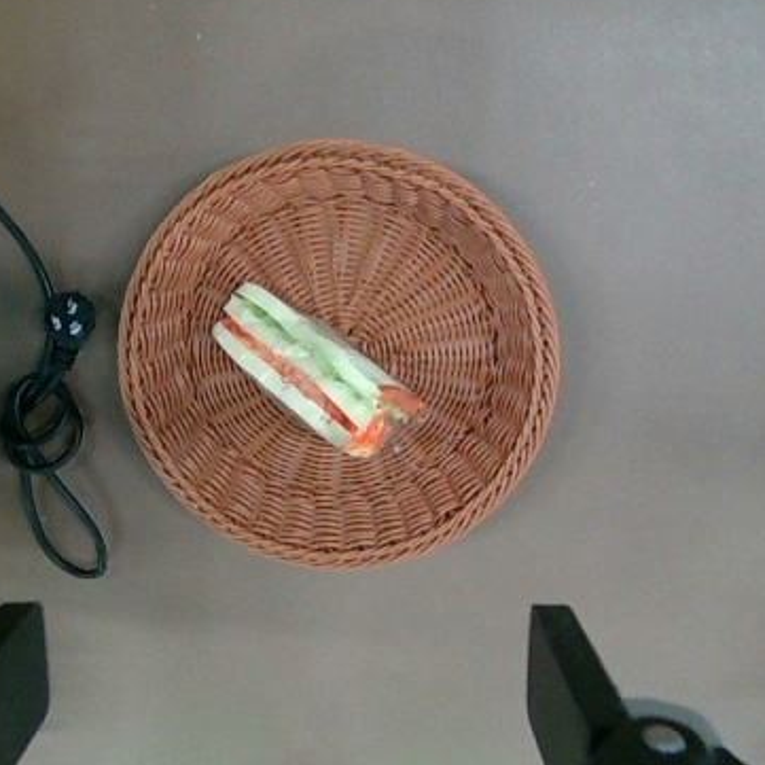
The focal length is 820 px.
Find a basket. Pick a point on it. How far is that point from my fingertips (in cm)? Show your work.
Where the fingertips would meet: at (294, 615), depth: about 16.3 cm
Basket: at (361, 234), depth: about 56.3 cm
Ahead = object depth - fingertip depth = 56.3 - 16.3 = 40.0 cm
Right of the fingertips: about 1.6 cm
Down from the fingertips: about -13.3 cm
Total distance = sqrt(ahead^2 + right^2 + down^2) = sqrt(40.0^2 + 1.6^2 + (-13.3)^2) = 42.2 cm
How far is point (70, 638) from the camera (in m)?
0.67
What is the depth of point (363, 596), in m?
0.65
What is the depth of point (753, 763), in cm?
66.8
